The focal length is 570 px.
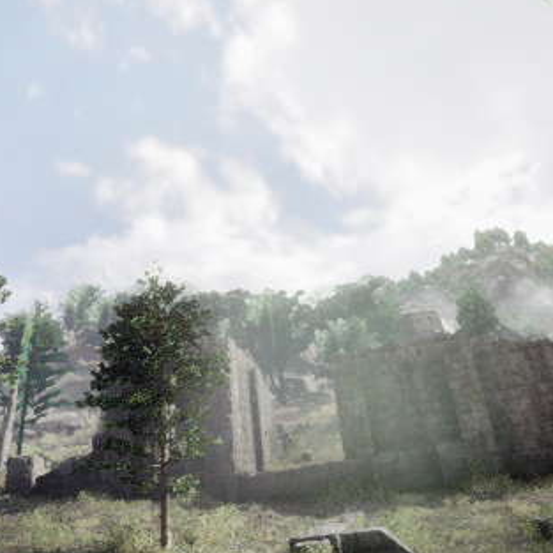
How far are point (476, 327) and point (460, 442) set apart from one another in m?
27.7

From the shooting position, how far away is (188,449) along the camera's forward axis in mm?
17549

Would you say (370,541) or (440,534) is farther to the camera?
(440,534)

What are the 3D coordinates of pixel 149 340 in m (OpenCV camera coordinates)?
(-3.76, 1.73, 17.92)

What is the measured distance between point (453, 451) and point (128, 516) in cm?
1291

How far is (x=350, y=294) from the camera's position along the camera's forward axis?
233 feet

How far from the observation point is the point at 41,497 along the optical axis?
88.6 ft

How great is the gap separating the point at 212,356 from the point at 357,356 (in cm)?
1056

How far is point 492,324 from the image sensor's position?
49633 mm

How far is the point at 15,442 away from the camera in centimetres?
5545

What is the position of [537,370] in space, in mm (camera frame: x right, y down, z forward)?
(11279, 3800, 25052)

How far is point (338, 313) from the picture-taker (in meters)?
70.7

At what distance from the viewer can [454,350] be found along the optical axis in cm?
2617

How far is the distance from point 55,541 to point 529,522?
14.1 meters

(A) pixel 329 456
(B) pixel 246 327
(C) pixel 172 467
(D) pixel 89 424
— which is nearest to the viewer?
(C) pixel 172 467

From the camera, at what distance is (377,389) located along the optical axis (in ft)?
88.0

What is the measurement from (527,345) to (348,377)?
7.95 m

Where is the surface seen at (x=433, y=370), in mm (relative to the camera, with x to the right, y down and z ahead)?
(7095, 3934, 26275)

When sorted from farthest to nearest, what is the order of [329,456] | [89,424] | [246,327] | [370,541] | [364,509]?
1. [246,327]
2. [89,424]
3. [329,456]
4. [364,509]
5. [370,541]

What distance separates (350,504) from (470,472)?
492 centimetres

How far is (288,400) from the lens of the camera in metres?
73.7

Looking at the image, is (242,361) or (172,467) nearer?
(172,467)

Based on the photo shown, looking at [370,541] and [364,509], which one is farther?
[364,509]
